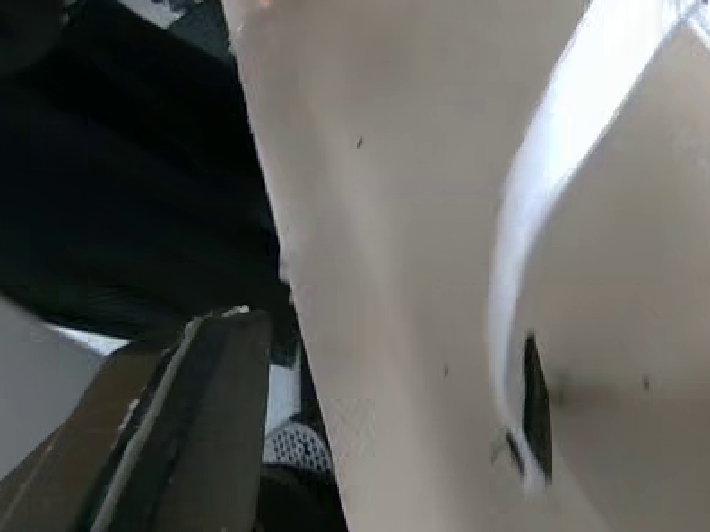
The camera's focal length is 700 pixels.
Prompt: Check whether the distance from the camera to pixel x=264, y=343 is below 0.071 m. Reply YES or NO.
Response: NO.

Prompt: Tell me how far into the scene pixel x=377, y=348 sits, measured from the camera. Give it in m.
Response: 0.168

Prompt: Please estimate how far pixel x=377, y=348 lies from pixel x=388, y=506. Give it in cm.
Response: 3.6

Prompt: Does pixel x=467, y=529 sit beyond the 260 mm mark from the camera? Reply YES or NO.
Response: NO.

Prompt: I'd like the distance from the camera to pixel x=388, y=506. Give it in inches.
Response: 5.9

